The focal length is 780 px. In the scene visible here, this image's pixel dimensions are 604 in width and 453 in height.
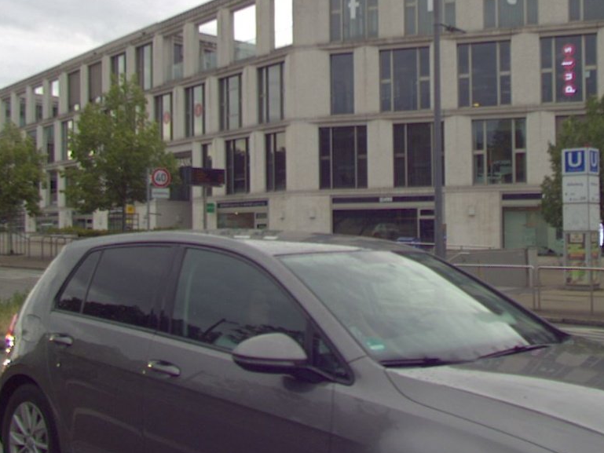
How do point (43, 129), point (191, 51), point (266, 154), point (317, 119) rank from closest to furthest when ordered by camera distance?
point (317, 119) < point (266, 154) < point (191, 51) < point (43, 129)

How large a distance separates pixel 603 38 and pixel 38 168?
89.5 feet

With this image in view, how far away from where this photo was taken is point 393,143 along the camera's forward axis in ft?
138

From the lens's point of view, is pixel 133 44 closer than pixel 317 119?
No

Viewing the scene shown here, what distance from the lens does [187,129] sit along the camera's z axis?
5331cm

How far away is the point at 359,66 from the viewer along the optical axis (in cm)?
4218

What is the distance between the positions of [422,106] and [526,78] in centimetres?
556

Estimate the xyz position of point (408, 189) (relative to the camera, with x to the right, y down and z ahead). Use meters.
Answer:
(5.73, -1.93, 41.62)

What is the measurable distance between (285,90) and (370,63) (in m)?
5.24

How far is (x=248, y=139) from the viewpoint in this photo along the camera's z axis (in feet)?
155

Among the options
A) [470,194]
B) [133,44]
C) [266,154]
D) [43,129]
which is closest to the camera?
[470,194]

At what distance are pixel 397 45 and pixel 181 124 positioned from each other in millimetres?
17783

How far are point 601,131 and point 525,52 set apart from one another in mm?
12702

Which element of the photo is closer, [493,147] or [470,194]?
[470,194]

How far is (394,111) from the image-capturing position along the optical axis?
41923 millimetres

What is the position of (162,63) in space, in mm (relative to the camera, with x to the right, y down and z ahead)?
(-9779, -11256, 55423)

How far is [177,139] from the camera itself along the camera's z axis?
53423mm

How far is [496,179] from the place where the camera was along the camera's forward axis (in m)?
40.3

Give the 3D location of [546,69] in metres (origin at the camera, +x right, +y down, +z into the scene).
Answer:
(12.41, -7.75, 39.20)

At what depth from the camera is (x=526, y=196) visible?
3923 cm

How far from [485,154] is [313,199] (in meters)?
9.56

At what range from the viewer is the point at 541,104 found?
3934 cm

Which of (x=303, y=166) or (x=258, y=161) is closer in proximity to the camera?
(x=303, y=166)
